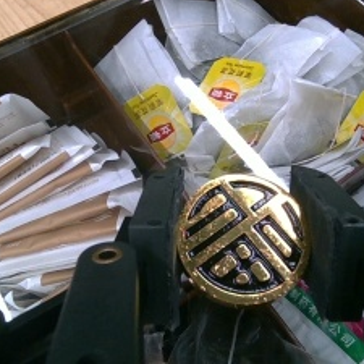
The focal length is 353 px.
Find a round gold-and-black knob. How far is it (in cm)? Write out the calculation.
Pixel: (245, 240)
Edge pixels: (242, 175), (242, 304)
Size in the image = 304 − 175 = 129 px
True size ≈ 3.0 cm
Depth = focal length × true size / size in the image = 353 × 3.0 / 129 = 8.2 cm
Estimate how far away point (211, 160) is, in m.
0.141
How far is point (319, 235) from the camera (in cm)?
7.7
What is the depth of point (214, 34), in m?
0.174
